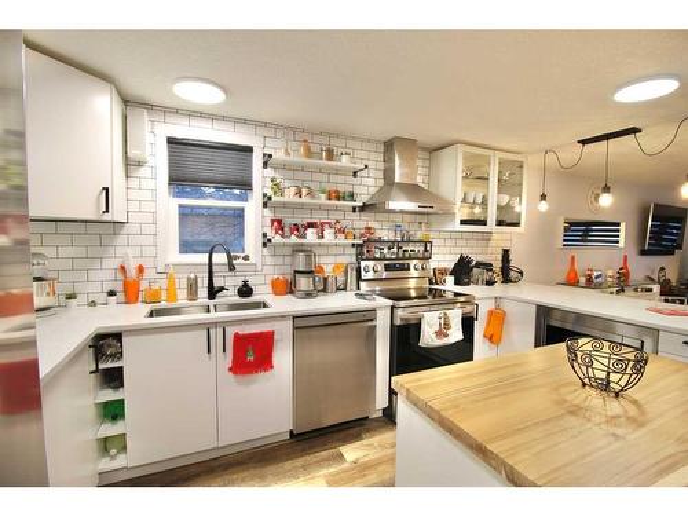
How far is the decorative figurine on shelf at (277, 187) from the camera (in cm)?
237.9
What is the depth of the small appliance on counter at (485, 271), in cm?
318.0
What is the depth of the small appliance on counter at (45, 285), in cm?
170.2
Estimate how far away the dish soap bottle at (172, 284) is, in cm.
207.8
